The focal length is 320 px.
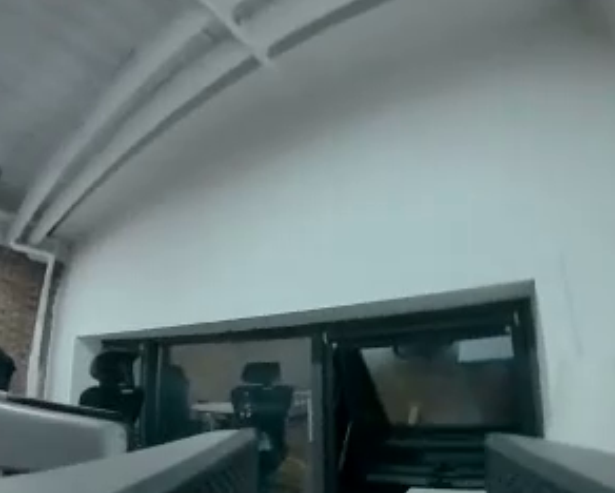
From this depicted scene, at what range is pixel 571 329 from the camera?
2.158 feet

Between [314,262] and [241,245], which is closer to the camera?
[314,262]

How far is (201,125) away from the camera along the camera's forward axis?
2032mm

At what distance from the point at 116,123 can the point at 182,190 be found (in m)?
0.59

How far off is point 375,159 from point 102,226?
9.330ft

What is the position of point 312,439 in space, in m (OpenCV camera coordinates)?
(-0.003, 0.868, 1.288)

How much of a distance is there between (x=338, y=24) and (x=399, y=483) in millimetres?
2219

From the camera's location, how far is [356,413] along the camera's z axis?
144.2 centimetres

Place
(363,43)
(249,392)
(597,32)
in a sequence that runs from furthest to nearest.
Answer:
(249,392) → (363,43) → (597,32)

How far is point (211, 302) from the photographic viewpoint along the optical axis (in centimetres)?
157.8

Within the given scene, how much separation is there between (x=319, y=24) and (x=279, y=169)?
0.71 meters

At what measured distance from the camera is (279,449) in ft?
4.87

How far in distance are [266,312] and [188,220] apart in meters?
0.94

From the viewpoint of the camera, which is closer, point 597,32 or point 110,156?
point 597,32

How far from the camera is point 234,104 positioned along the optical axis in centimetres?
186.4

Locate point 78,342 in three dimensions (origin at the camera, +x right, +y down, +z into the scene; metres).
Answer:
(-2.110, 0.805, 2.597)

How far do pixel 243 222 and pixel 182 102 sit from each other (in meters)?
0.69

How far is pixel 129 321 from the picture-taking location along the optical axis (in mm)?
2069

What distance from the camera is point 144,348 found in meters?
2.31

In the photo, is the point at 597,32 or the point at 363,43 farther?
the point at 363,43

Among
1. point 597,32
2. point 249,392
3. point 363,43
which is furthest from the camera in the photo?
point 249,392

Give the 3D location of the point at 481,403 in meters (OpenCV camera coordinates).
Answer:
(0.740, 0.683, 1.134)

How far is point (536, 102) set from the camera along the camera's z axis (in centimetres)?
92.0
